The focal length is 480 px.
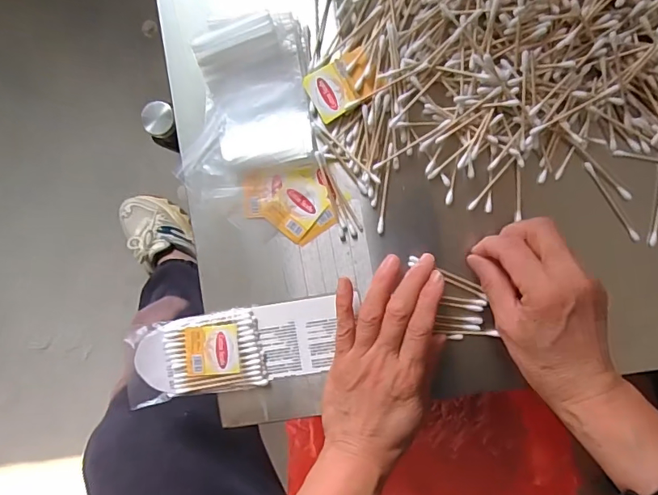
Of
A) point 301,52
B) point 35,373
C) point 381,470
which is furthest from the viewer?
point 35,373

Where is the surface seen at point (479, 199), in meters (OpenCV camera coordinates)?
(0.119, -0.038, 0.371)

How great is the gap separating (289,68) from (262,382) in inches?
10.08

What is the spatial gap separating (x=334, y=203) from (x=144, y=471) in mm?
286

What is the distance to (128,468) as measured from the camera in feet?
1.421

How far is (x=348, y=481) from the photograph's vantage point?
0.332 meters

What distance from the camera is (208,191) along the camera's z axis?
15.96 inches

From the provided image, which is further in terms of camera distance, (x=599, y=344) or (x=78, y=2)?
(x=78, y=2)

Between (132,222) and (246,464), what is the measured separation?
506mm

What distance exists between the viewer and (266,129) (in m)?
0.388

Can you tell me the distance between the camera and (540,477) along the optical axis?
0.540m

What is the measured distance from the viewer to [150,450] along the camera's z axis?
0.437m

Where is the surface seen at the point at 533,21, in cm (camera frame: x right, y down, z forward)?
(15.1, -16.7, 34.4)

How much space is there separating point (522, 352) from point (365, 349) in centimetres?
11.2

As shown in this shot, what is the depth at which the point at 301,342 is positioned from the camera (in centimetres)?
39.8

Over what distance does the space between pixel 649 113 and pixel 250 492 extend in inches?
18.38

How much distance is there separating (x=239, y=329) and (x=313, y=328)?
0.059 m

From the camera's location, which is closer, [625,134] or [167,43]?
[625,134]

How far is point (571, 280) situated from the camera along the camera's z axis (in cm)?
29.4

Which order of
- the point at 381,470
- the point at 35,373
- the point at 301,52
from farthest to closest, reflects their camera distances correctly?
the point at 35,373 > the point at 301,52 > the point at 381,470

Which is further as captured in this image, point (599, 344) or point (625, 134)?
point (625, 134)

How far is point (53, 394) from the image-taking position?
96.2cm

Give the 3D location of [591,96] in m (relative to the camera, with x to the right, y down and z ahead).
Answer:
(0.196, -0.113, 0.347)
